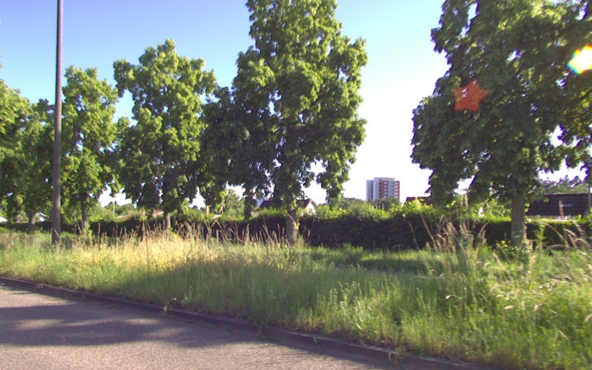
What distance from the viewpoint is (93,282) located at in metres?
9.04

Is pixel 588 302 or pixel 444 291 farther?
pixel 444 291

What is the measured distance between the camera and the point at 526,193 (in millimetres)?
19333

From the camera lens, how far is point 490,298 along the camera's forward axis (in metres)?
5.52

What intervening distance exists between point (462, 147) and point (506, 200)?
4156 millimetres

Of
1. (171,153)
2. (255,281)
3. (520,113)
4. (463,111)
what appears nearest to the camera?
(255,281)

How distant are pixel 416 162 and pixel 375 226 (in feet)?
15.9

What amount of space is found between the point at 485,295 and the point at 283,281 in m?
2.94

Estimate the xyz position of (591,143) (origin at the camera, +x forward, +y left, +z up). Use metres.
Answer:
(21.17, -12.46, 1.67)

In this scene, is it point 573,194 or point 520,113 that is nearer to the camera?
point 520,113

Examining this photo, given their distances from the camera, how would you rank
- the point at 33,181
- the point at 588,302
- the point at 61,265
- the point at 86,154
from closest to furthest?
1. the point at 588,302
2. the point at 61,265
3. the point at 86,154
4. the point at 33,181

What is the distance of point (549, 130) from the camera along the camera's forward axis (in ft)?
62.1

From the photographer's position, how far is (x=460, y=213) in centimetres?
2525

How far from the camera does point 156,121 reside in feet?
118

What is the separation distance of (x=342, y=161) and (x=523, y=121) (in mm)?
12235

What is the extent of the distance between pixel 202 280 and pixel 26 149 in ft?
127

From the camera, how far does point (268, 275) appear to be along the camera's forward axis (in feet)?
24.1

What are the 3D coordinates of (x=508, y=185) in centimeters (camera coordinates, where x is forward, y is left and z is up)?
(1882, -813, -3)

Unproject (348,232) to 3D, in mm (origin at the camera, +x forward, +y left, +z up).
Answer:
(28054, -3112, -2776)

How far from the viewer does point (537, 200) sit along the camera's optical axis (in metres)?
20.3

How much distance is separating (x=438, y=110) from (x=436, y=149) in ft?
6.14

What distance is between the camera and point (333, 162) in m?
25.3

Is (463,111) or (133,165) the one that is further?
(133,165)
